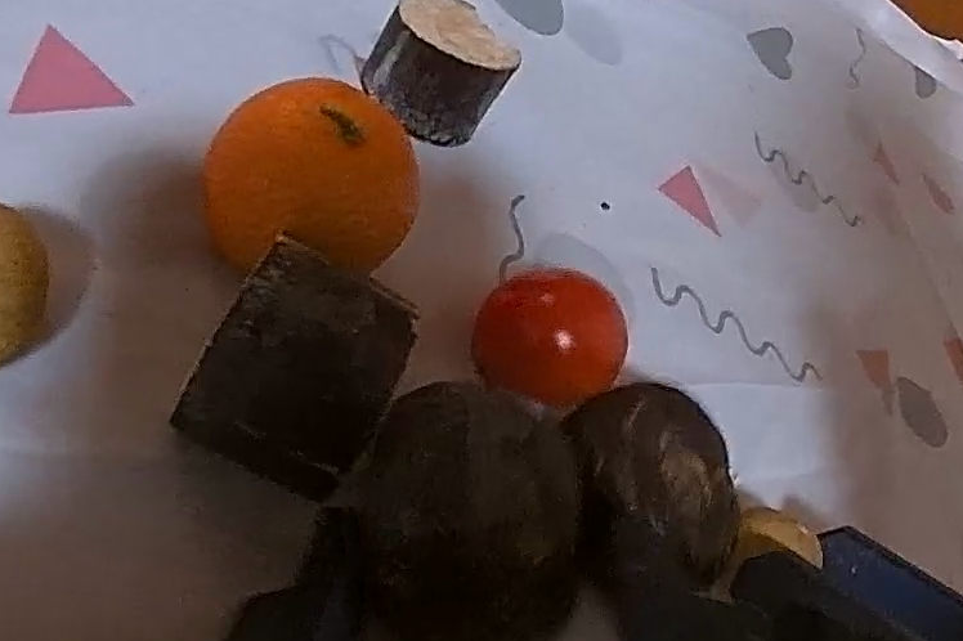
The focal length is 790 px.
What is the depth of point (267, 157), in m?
0.12
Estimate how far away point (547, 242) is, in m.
0.20
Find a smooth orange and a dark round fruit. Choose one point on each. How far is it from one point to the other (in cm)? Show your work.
Smooth orange: at (310, 158), depth ~ 12.6 cm
Dark round fruit: at (461, 494), depth ~ 10.7 cm
Difference in the image plane ~ 5.6 cm
Depth difference = 12.6 - 10.7 = 1.9 cm
Total distance = sqrt(difference in the image plane**2 + depth difference**2) = sqrt(5.6**2 + 1.9**2) = 5.9 cm
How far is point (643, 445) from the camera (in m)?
0.15
